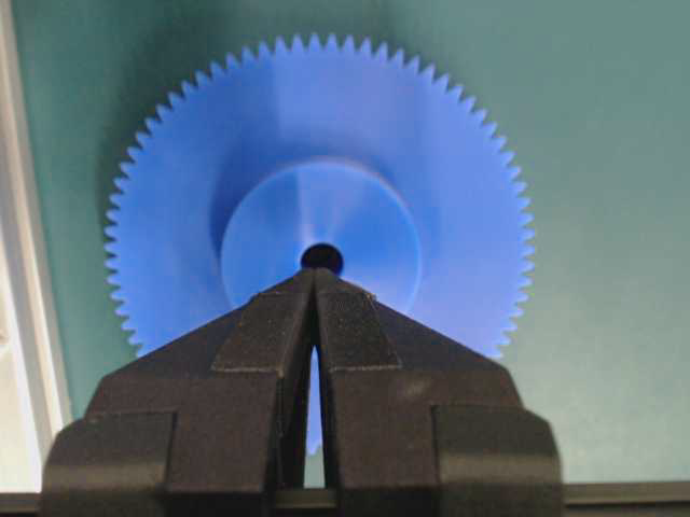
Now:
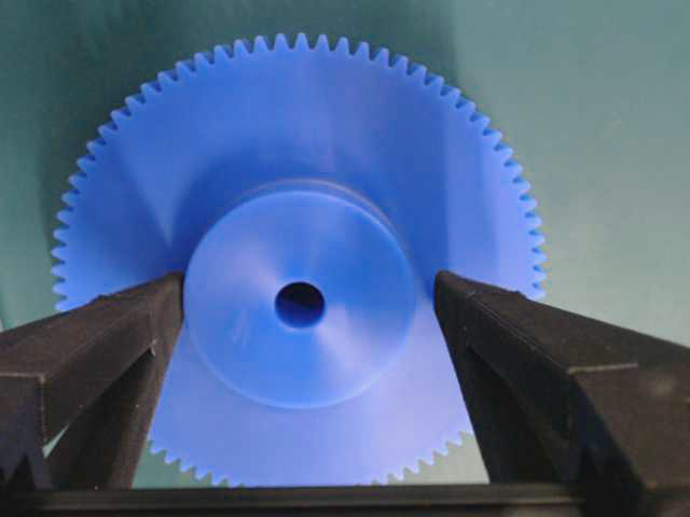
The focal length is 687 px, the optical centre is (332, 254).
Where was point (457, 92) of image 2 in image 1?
[450, 82]
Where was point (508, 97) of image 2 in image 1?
[492, 91]
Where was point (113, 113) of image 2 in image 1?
[158, 109]
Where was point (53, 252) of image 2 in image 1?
[106, 231]
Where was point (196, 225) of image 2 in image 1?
[232, 200]
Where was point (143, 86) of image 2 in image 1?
[184, 84]
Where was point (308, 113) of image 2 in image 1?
[326, 102]
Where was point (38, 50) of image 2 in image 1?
[96, 58]
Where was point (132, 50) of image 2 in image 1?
[175, 57]
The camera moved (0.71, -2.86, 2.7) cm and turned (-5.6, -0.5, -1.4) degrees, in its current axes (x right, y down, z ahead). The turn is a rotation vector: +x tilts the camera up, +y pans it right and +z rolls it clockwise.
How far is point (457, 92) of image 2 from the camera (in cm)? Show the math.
Match in image 1: (450, 82)
Lens distortion: small
Without the rotation = (450, 82) rotated by (5.6, 0.5, 1.4) degrees = (465, 11)
Parallax in y = 11 - 92 = -81 px
Pixels from centre = 11 - 254 = -243 px
Depth = (focal length * move down - pixels from centre * move ahead) / parallax = (687 * (-2.86) - (-243) * 2.7) / (-81) = (-1964.82 - (-656.1)) / (-81) = -1308.72 / (-81) = 16.2 cm
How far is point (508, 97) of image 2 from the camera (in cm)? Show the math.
Match in image 1: (492, 91)
Lens distortion: small
Without the rotation = (492, 91) rotated by (5.6, 0.5, 1.4) degrees = (508, 22)
Parallax in y = 22 - 97 = -75 px
Pixels from centre = 22 - 254 = -232 px
Depth = (focal length * move down - pixels from centre * move ahead) / parallax = (687 * (-2.86) - (-232) * 2.7) / (-75) = (-1964.82 - (-626.4)) / (-75) = -1338.42 / (-75) = 17.8 cm
